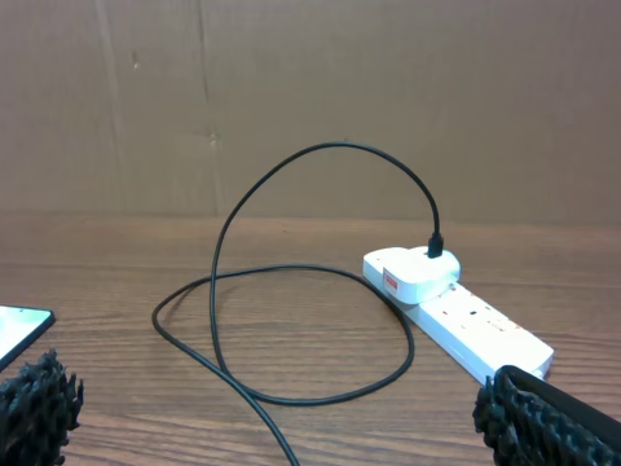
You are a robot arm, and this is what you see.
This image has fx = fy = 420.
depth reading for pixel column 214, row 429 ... 11.7 inches.
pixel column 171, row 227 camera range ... 23.7 inches.
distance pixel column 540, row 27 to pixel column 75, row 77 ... 23.9 inches.
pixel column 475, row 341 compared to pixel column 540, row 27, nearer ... Pixel column 475, row 341.
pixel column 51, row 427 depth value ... 3.2 inches.
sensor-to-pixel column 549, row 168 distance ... 22.8 inches.
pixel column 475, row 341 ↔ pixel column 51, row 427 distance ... 13.0 inches.
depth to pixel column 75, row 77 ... 22.4 inches.
